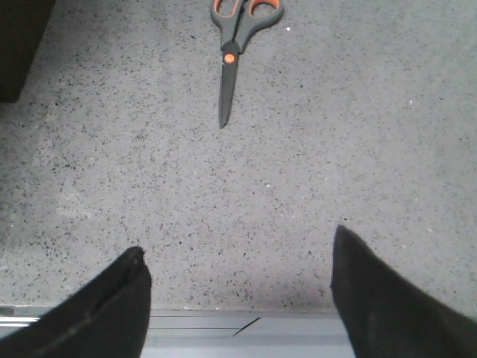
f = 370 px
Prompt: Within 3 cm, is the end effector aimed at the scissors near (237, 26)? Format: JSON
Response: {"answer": false}

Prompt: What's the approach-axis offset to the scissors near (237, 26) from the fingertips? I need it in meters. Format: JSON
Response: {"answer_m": 0.327}

